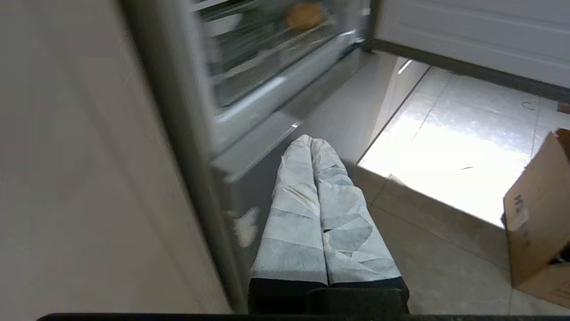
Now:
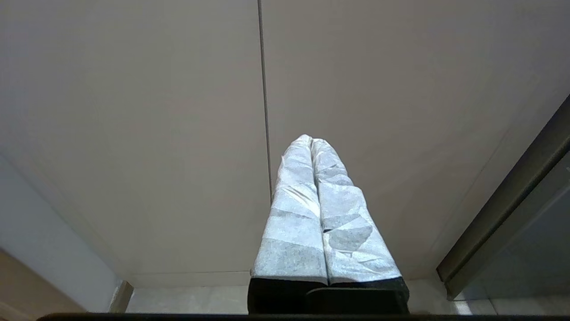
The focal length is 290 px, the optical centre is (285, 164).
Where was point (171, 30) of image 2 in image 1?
out of view
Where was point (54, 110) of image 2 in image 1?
out of view
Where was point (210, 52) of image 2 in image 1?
out of view
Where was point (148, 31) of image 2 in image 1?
out of view
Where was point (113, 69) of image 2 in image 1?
out of view
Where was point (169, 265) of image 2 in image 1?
out of view
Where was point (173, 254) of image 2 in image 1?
out of view
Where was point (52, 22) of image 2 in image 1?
out of view
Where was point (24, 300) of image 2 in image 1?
out of view
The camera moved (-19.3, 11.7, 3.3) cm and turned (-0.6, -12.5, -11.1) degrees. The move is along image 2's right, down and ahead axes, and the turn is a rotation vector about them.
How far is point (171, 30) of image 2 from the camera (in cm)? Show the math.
Match in image 1: out of view, so can't triangulate
Estimated depth ~ 39.6 cm
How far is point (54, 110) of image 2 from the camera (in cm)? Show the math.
Match in image 1: out of view, so can't triangulate
Estimated depth ~ 50.4 cm
